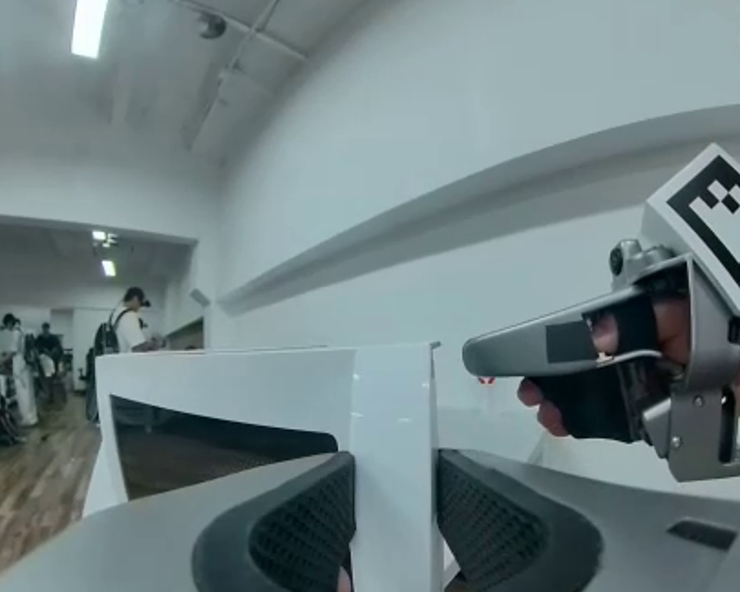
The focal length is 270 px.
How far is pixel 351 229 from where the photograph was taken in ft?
3.722

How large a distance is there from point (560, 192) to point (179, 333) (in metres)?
5.685

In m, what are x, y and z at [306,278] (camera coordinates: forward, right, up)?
(1.624, -0.379, 0.105)

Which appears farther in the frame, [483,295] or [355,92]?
[355,92]

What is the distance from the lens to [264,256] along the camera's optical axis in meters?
1.711

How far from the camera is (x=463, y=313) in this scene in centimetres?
90.3

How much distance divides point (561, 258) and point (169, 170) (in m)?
3.268

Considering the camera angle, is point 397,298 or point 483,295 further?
point 397,298

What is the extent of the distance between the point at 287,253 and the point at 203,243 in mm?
1642

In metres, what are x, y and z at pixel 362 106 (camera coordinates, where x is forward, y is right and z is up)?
(1.171, -0.047, 0.888)

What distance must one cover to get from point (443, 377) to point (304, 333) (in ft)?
3.081

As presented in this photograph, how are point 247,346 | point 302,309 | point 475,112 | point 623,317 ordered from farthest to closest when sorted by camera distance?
point 247,346, point 302,309, point 475,112, point 623,317

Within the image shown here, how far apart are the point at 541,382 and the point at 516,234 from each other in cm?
76.4

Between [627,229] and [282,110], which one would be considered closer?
[627,229]

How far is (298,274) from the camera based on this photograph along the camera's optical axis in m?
1.688

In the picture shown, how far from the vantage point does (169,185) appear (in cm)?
236.0

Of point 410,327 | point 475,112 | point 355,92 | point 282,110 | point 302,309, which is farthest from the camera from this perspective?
point 282,110

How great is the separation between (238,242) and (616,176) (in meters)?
2.312

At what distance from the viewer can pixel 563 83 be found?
0.568 metres

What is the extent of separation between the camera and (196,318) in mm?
3389

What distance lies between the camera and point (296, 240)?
1.431 meters

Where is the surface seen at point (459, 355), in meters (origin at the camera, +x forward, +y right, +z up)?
(0.895, 0.305, -0.202)

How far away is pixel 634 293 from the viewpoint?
10.6 centimetres
